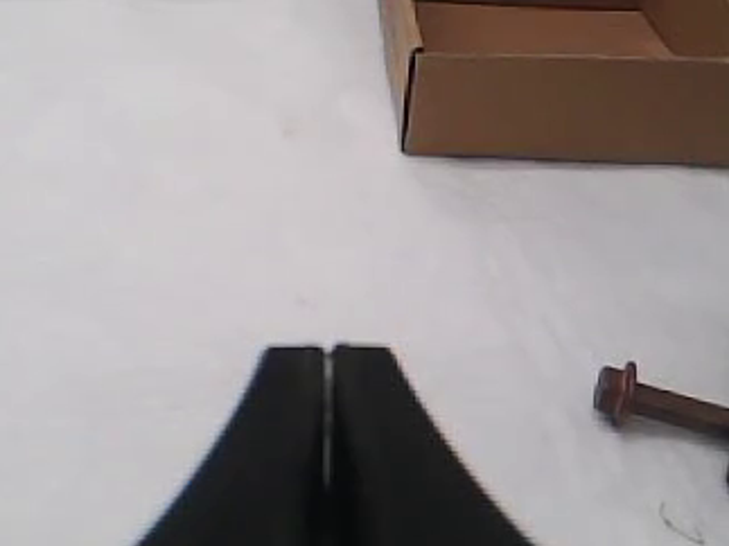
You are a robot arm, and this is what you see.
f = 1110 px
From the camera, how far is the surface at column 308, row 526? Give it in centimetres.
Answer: Around 8.9 centimetres
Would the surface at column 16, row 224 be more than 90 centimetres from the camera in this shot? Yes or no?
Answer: No
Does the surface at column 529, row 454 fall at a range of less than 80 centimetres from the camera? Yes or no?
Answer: Yes
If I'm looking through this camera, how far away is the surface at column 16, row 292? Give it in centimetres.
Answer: Around 38.6 centimetres
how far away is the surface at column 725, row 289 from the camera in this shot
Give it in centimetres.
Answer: Around 41.8 centimetres
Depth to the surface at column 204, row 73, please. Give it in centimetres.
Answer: Around 51.0 centimetres
